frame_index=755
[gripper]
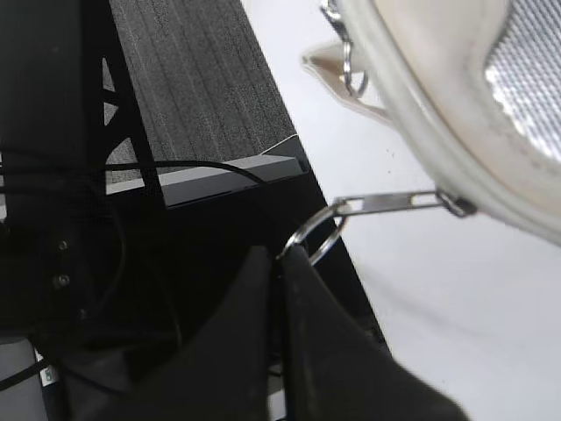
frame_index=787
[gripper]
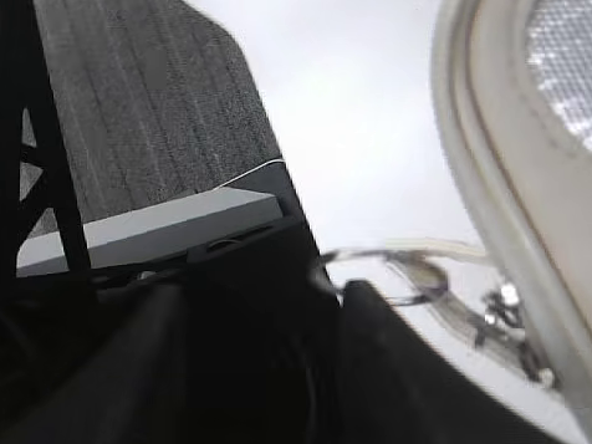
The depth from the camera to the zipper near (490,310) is 0.250 meters.
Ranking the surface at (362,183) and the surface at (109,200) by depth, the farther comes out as the surface at (109,200).
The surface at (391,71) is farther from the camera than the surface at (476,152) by 0.149 meters.
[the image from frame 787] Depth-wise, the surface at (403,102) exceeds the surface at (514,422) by 0.192 meters.
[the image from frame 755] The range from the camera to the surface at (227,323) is 0.082 meters.
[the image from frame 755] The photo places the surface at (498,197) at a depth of 0.093 meters.
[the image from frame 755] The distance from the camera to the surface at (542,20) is 0.094 meters.
